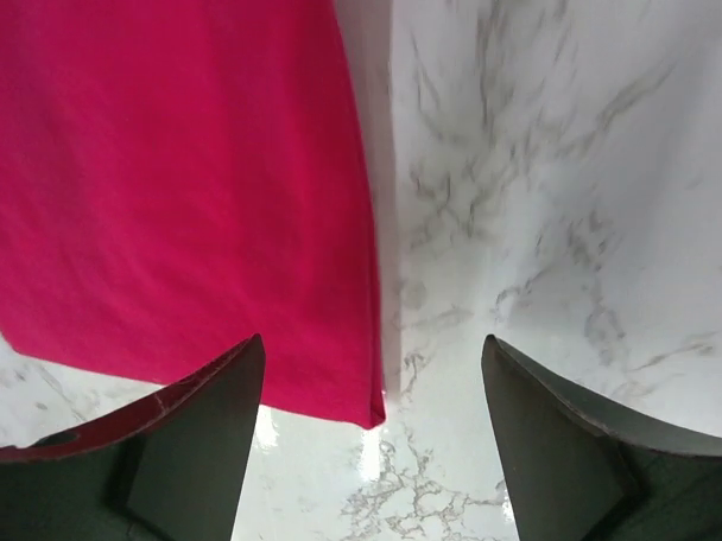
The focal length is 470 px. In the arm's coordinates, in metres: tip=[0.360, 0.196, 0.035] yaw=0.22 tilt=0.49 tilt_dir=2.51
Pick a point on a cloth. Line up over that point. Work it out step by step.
Cloth: at (185, 208)
Spot straight below the gripper: (398, 306)
Offset right in the picture: about -0.076 m
Offset up in the picture: about 0.034 m
Picture right, in the arm's axes = (cos(yaw), sin(yaw)) = (cos(0.22), sin(0.22)) = (0.976, 0.218)
Picture up, in the arm's axes = (-sin(yaw), cos(yaw)) = (-0.218, 0.976)
Move = offset right * picture right + offset up * picture up = -0.076 * (0.976, 0.218) + 0.034 * (-0.218, 0.976) = (-0.082, 0.017) m
New position = tip + move = (0.360, 0.196) + (-0.082, 0.017) = (0.278, 0.213) m
Distance to move = sqrt((-0.082)^2 + 0.017^2) = 0.084 m
Lined up already (within 0.02 m)? 0.084 >= 0.02, so no
